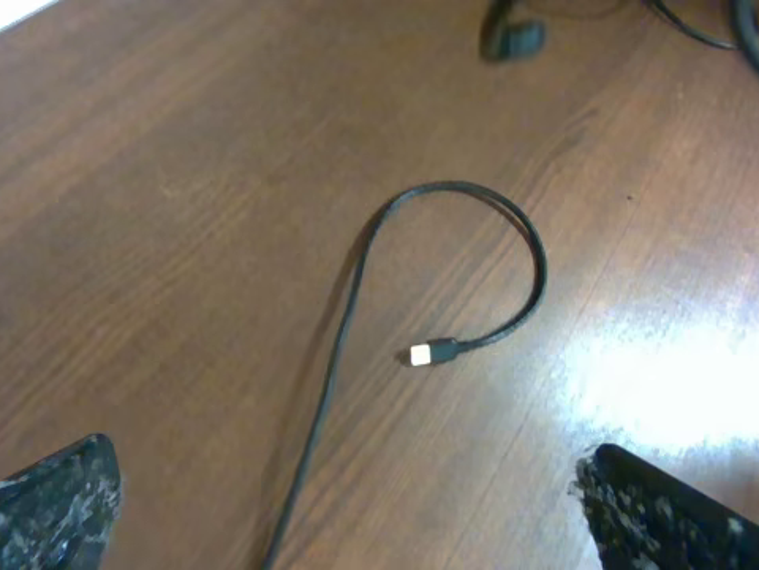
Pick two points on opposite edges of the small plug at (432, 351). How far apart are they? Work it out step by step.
True span ≈ 3.4 cm
Edge pixels: (410, 355), (459, 348)
Span in the image = √((459 − 410)² + (355 − 348)²) = 49 px
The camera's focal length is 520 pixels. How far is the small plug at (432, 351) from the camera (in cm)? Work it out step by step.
Distance from the camera = focal length × true span ÷ span in the image = 520 × 3.4 ÷ 49 = 36.1 cm
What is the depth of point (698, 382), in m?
0.382
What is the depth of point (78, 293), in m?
0.322
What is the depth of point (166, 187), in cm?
36.7
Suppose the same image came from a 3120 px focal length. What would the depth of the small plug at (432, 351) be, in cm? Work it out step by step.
Distance from the camera = focal length × true span ÷ span in the image = 3120 × 3.4 ÷ 49 = 216.5 cm
